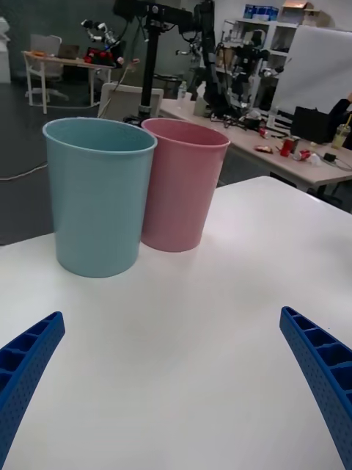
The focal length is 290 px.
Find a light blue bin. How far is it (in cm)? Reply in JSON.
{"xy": [94, 198], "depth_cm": 39.9}
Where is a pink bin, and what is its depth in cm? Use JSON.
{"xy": [182, 183], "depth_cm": 49.3}
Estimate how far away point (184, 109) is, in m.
2.433
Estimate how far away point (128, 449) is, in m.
0.289
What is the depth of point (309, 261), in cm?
64.0
